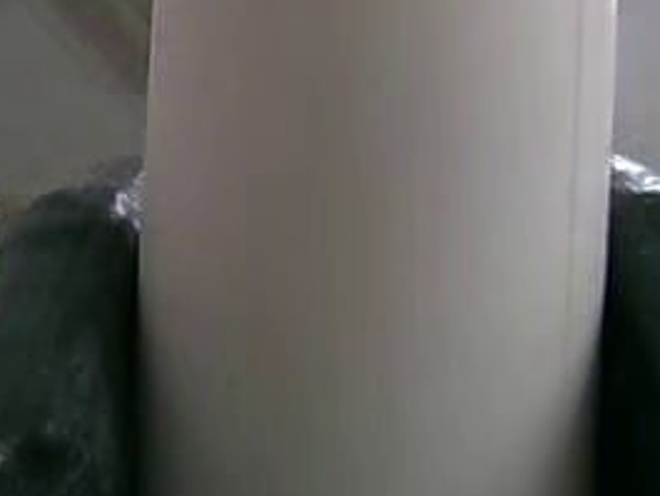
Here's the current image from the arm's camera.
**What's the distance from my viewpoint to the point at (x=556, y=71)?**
65 millimeters

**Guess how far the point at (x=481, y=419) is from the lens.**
66 millimeters

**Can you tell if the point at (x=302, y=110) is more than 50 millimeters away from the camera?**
Yep

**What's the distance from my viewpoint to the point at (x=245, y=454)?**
67 millimeters

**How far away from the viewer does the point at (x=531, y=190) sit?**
65 millimeters

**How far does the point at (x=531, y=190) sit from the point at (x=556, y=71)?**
8 millimeters

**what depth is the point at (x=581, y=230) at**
68 millimeters

